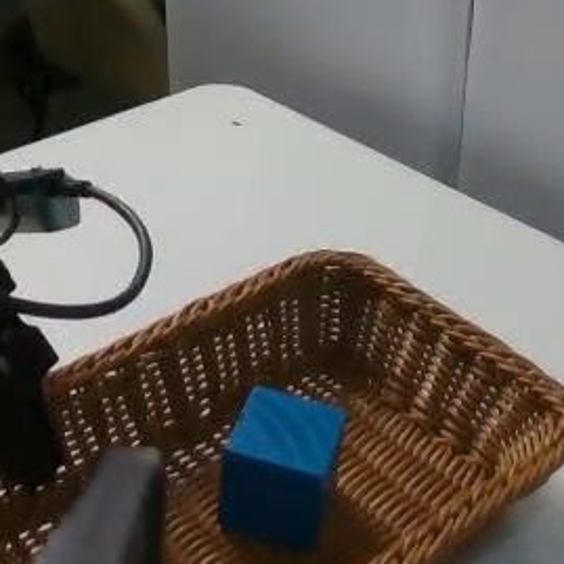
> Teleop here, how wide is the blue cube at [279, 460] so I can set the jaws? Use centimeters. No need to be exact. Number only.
5
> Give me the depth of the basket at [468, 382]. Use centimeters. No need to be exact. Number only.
69
